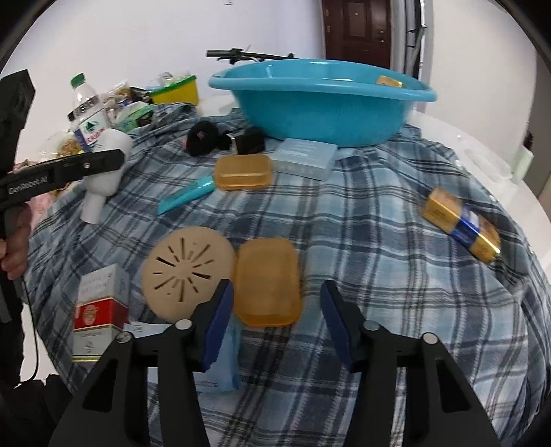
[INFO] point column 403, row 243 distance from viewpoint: 14.7 cm
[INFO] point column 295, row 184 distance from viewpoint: 21.3 cm
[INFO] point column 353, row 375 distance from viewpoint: 9.8 cm
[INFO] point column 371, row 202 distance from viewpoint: 17.5 cm
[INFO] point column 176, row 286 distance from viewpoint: 13.5 cm
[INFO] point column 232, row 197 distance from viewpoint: 20.6 cm
